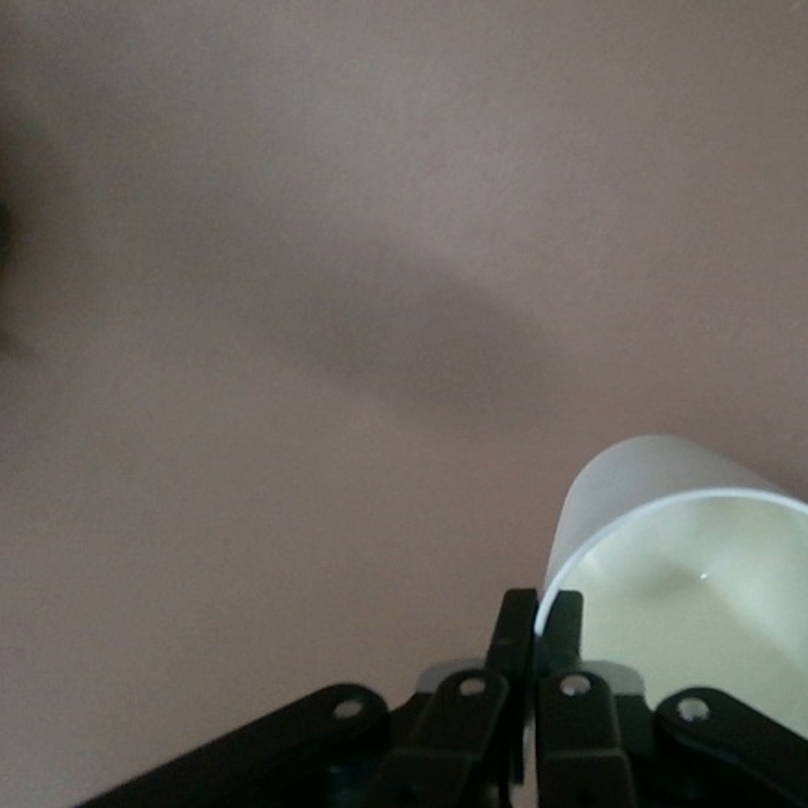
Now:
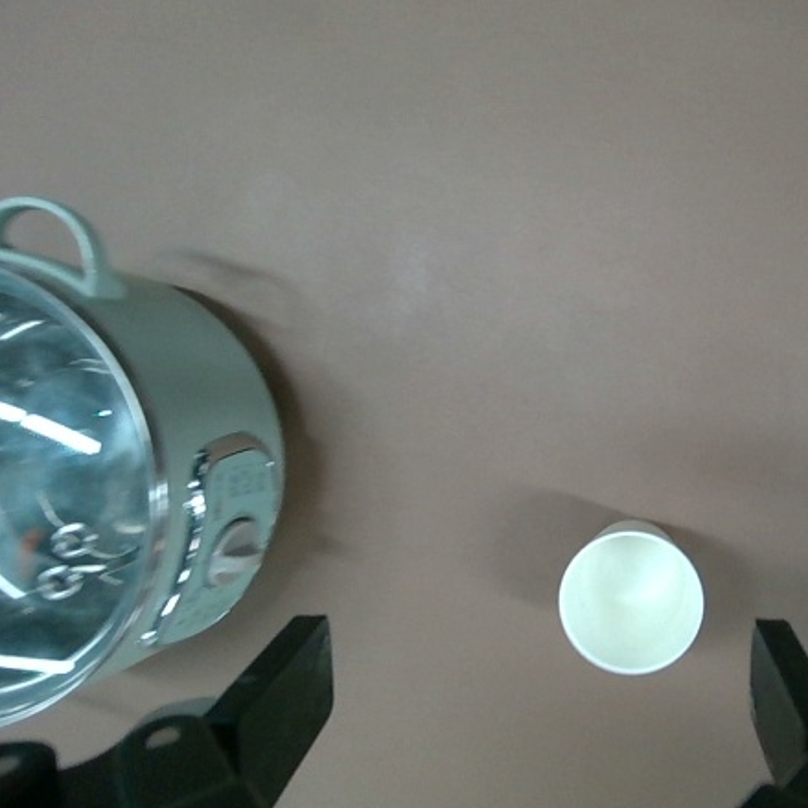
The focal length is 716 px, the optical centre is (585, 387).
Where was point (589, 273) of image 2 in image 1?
[385, 61]
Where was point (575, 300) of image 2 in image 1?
[360, 94]
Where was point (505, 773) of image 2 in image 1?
[177, 657]
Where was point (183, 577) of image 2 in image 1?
out of view
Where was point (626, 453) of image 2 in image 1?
[387, 308]
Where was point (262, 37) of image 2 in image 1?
out of view
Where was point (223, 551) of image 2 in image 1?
out of view
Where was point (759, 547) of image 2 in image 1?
[525, 461]
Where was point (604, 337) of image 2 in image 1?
[388, 152]
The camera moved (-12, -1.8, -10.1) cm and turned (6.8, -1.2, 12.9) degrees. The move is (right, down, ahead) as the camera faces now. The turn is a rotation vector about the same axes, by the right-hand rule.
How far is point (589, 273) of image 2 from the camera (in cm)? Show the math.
Same point in image 1: (385, 61)
Lens distortion: small
Corrected for the turn = (385, 61) rotated by (-6.8, 1.2, -12.9) degrees = (354, 208)
Disparity in x = 354 - 589 = -235 px
Pixels from centre = 354 - 585 = -231 px
Depth = (focal length * move right - pixels from centre * move ahead) / disparity = (716 * (-12) - (-231) * (-10.1)) / (-235) = (-8592 - 2333.1) / (-235) = -10925.1 / (-235) = 46.5 cm
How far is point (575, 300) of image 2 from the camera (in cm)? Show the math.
Same point in image 1: (360, 94)
Lens distortion: small
Corrected for the turn = (360, 94) rotated by (-6.8, 1.2, -12.9) degrees = (336, 243)
Disparity in x = 336 - 575 = -239 px
Pixels from centre = 336 - 585 = -249 px
Depth = (focal length * move right - pixels from centre * move ahead) / disparity = (716 * (-12) - (-249) * (-10.1)) / (-239) = (-8592 - 2514.9) / (-239) = -11106.9 / (-239) = 46.5 cm
